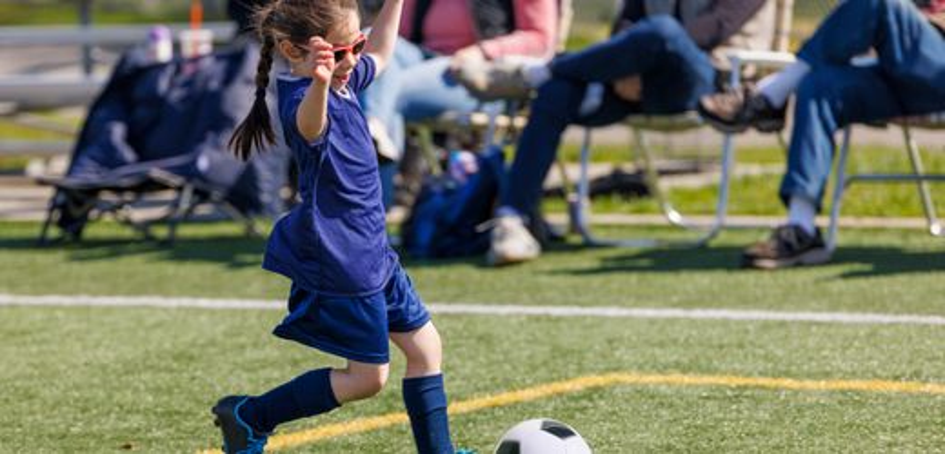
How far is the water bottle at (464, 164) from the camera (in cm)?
1385.4
